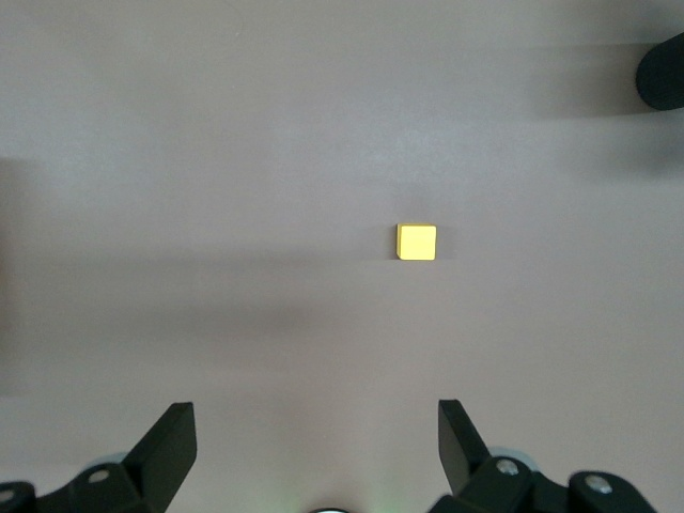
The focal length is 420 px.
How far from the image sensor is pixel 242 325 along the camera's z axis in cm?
66.9

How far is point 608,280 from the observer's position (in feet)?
2.129

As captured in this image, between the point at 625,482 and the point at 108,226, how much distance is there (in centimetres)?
71.1

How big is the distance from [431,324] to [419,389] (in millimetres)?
113

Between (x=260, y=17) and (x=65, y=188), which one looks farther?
(x=65, y=188)

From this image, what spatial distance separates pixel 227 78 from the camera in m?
0.609

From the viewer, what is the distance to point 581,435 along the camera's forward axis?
0.691m

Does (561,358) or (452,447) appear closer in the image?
(452,447)

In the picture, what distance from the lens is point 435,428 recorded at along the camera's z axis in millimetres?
693

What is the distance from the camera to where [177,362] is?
68.0 centimetres

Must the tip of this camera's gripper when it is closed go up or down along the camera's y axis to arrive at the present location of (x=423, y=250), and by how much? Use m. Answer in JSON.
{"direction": "up", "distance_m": 0.071}

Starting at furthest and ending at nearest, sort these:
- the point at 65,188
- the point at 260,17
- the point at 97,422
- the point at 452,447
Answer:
the point at 97,422
the point at 65,188
the point at 260,17
the point at 452,447

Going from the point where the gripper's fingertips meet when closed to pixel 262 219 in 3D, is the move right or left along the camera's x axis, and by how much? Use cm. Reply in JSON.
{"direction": "left", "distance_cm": 11.7}

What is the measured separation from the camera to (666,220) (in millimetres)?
632

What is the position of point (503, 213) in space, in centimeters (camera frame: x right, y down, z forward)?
(24.5, -6.9, 63.5)

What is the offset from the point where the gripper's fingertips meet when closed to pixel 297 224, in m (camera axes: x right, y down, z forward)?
(-0.062, -0.111, 0.478)

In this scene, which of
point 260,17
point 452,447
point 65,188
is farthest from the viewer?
point 65,188

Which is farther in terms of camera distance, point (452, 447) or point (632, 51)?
point (632, 51)

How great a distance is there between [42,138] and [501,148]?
69.9 cm

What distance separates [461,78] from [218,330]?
540mm

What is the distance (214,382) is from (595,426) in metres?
0.643

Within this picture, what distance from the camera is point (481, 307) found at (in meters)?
0.659

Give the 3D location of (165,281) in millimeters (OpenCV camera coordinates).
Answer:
(-287, 37, 659)

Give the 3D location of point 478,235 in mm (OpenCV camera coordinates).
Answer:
(207, -35, 641)

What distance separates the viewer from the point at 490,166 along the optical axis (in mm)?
624

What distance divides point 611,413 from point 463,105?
1.840 ft

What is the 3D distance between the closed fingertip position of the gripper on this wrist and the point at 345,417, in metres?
0.567
